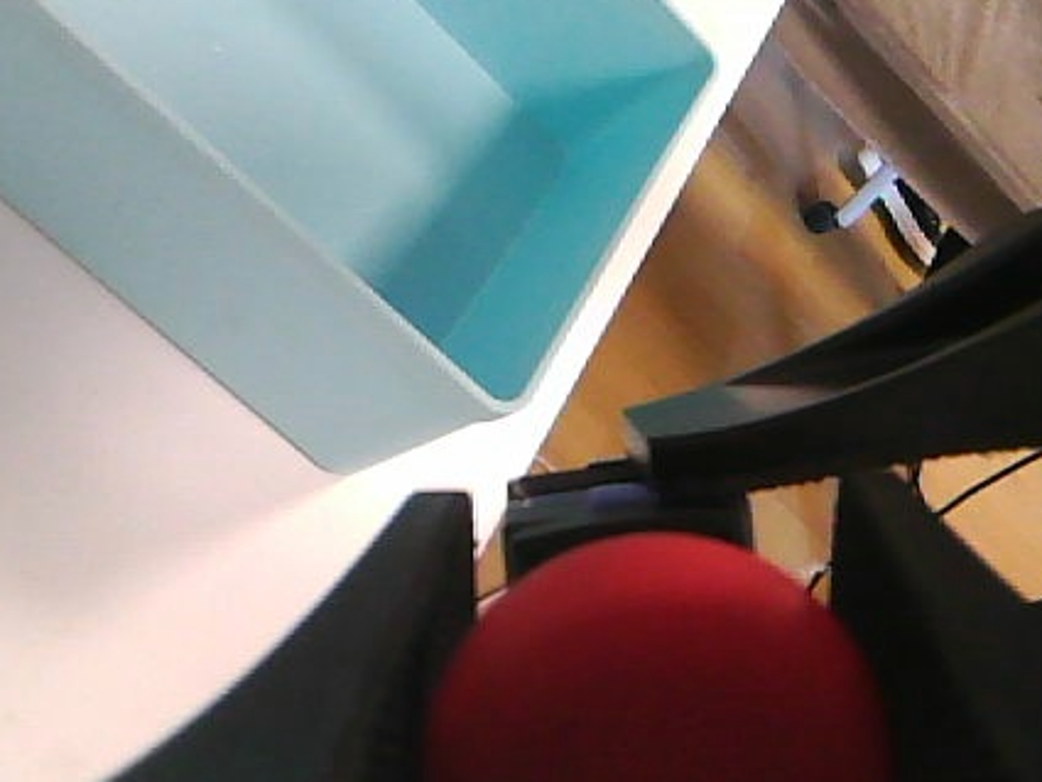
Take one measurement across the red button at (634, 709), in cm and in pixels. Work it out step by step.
Actual span ≈ 3.6 cm
Edge pixels: (432, 709), (878, 709)
Span in pixels = 878 − 432 = 446 px
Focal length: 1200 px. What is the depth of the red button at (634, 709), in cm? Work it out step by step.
Depth = focal length × actual span ÷ span in pixels = 1200 × 3.6 ÷ 446 = 9.7 cm
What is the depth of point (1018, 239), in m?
0.180
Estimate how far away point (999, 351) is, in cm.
15.1
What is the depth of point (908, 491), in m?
0.117
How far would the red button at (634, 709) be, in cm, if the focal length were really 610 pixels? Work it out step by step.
Depth = focal length × actual span ÷ span in pixels = 610 × 3.6 ÷ 446 = 4.9 cm
